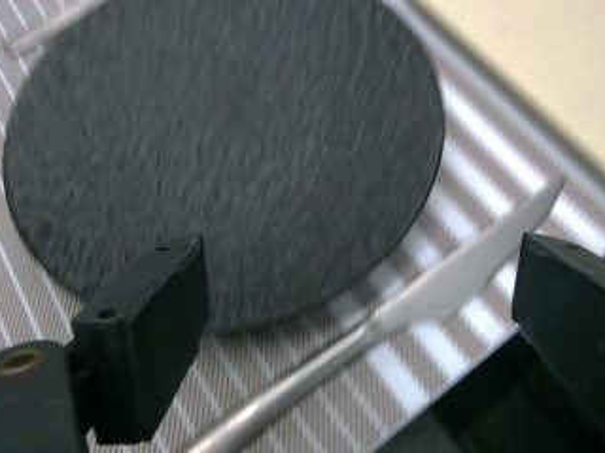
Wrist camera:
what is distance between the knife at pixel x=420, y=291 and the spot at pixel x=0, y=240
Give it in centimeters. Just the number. 20.9
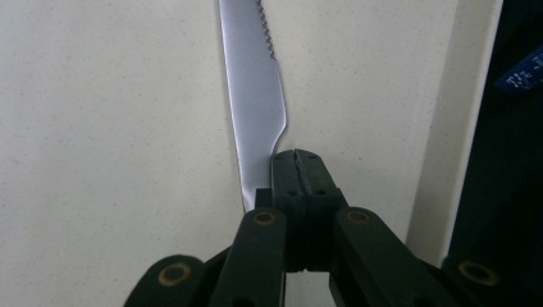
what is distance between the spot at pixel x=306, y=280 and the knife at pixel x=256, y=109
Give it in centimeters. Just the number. 6.9
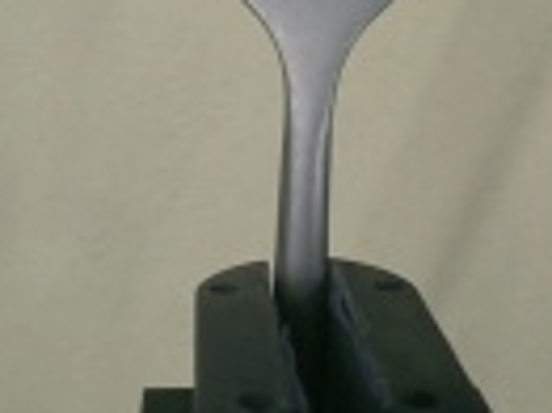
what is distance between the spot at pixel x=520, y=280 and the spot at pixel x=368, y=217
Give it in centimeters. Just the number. 3.4
